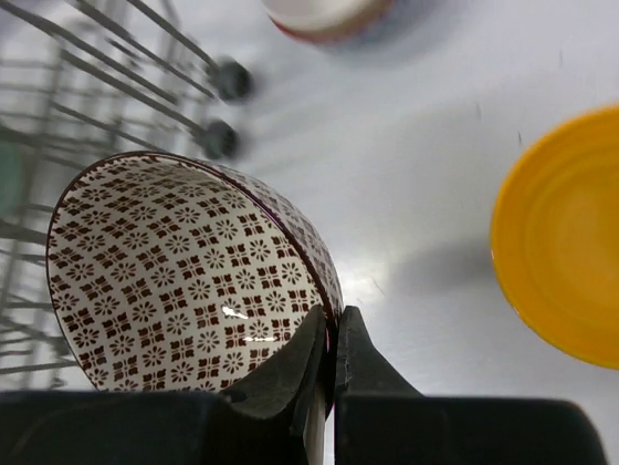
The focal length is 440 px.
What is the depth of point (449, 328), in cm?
30.2
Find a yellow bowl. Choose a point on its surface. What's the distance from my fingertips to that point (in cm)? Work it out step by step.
Where the fingertips would meet: at (335, 317), depth ≈ 14.9 cm
Yellow bowl: at (594, 227), depth ≈ 24.5 cm
Forward = object depth − fingertip depth = 24.5 − 14.9 = 9.6 cm
Right of the fingertips ≈ 14.3 cm
Down from the fingertips ≈ -3.9 cm
Distance = √(forward² + right² + down²) = √(9.6² + 14.3² + (-3.9)²) = 17.7 cm
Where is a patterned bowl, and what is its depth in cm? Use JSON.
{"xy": [186, 270], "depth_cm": 18.5}
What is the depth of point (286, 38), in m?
0.370
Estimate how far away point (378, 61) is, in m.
0.336
